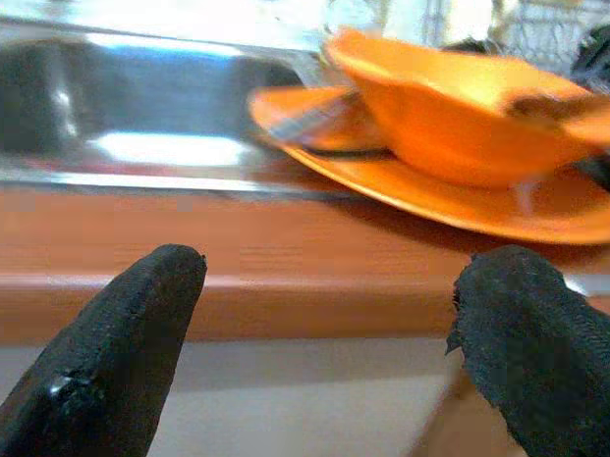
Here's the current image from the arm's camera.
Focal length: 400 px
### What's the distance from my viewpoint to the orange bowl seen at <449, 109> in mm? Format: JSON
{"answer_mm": 173}

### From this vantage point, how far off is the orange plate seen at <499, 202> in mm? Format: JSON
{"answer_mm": 224}

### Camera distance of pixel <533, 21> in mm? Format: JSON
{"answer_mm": 639}

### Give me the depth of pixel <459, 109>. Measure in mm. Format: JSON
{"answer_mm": 170}

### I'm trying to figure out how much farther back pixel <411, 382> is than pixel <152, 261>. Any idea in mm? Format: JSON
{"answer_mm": 150}

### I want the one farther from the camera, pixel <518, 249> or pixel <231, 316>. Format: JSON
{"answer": "pixel <231, 316>"}

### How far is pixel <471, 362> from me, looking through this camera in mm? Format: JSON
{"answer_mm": 91}

